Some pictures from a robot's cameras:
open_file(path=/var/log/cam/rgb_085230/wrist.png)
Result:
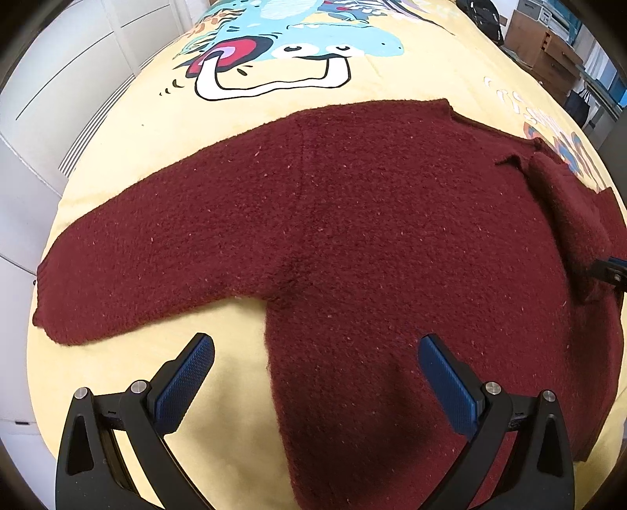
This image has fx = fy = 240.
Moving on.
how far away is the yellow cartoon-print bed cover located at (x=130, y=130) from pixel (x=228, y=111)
Around 160mm
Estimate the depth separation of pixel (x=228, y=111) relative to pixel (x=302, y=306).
Around 66mm
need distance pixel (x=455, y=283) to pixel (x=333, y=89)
Around 217mm
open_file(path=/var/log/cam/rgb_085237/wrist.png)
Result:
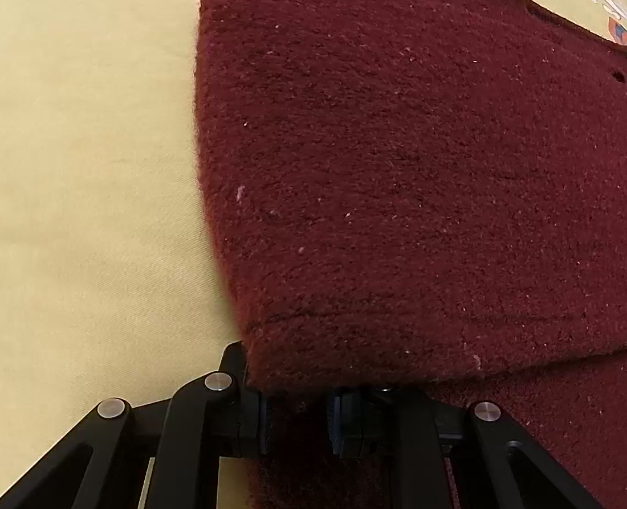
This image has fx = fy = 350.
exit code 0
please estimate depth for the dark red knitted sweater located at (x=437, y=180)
Around 103mm
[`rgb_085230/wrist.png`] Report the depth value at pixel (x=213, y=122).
Around 193mm
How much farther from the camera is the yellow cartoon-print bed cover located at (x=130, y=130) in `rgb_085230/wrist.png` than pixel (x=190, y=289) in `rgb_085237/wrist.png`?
95mm
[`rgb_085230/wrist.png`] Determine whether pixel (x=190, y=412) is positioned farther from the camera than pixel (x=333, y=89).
No
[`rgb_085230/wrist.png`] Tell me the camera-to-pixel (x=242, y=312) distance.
Around 138mm
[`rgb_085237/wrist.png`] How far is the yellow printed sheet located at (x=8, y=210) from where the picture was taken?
Around 113mm
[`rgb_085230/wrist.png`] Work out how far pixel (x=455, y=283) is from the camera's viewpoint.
Around 130mm
